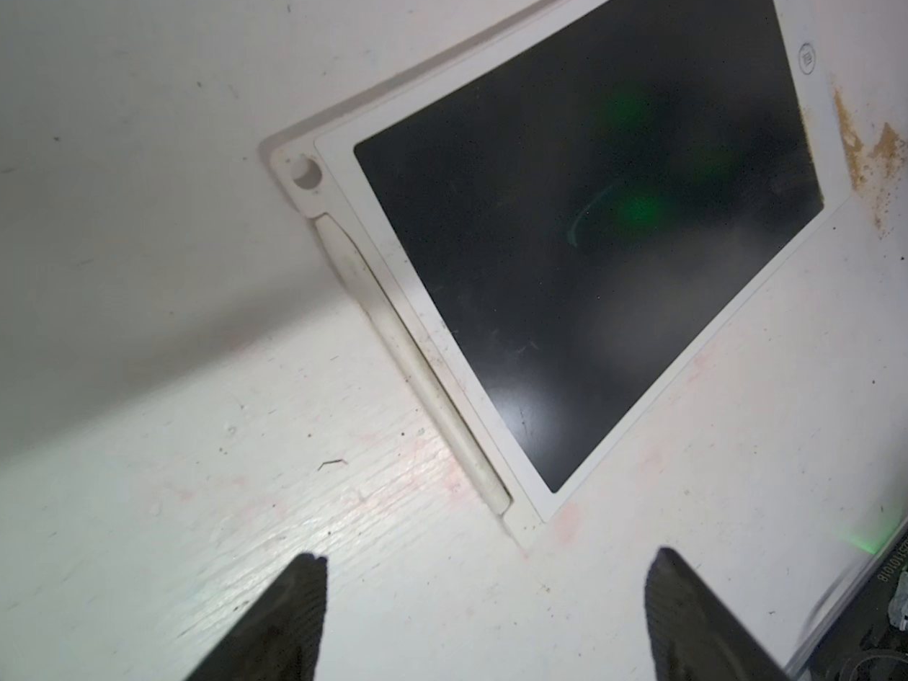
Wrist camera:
Q: Would a gripper moving from the drawing tablet at pixel (x=584, y=197) to the grimy white stylus at pixel (x=403, y=352) need to go rightward in the frame?
1. no
2. yes
A: 1
Q: Along the image's horizontal, which way should someone push the grimy white stylus at pixel (x=403, y=352) to move it toward the drawing tablet at pixel (x=584, y=197), left or right?
1. right
2. left
A: 1
Q: Ranking the objects by how close they appear to the image's bottom edge, closest first, does the grimy white stylus at pixel (x=403, y=352) rank above the drawing tablet at pixel (x=584, y=197)?
1. no
2. yes
A: 2
